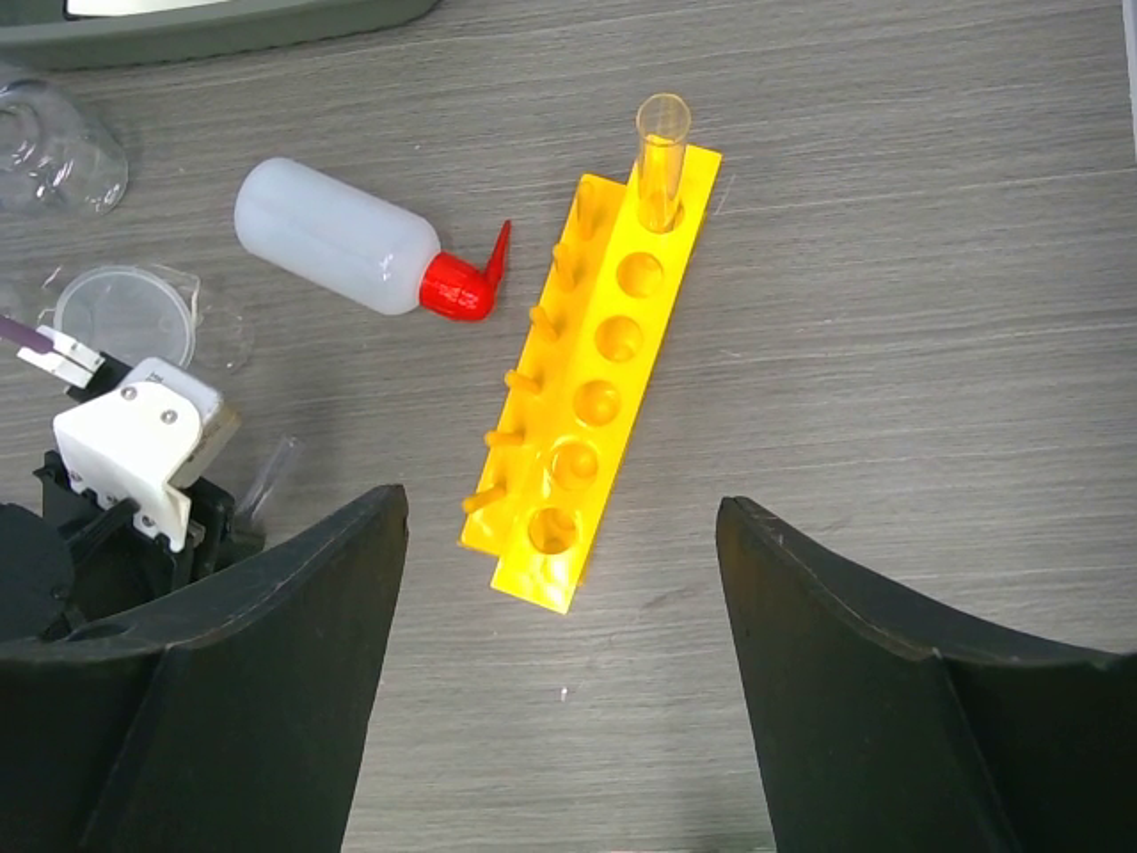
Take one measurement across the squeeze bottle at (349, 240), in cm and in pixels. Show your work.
Real size ≈ 14.9 cm
Endpoints: (236, 208), (497, 282)
Apparent size = √((497 - 236)² + (282 - 208)²) = 271 px
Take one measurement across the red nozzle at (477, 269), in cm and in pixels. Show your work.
Real size ≈ 3.7 cm
Endpoints: (436, 257), (501, 276)
Apparent size = √((501 - 436)² + (276 - 257)²) = 68 px
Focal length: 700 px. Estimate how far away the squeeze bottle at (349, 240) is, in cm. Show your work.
Depth = focal length · real size / apparent size = 700 · 14.9 / 271 = 38.5 cm
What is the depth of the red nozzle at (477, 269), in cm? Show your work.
Depth = focal length · real size / apparent size = 700 · 3.7 / 68 = 38.1 cm
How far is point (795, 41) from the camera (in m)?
0.415
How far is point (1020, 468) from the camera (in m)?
0.398
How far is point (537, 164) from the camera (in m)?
0.424
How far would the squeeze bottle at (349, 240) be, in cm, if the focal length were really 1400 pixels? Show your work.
Depth = focal length · real size / apparent size = 1400 · 14.9 / 271 = 77.0 cm
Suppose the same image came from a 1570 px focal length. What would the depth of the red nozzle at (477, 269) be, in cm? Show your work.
Depth = focal length · real size / apparent size = 1570 · 3.7 / 68 = 85.4 cm
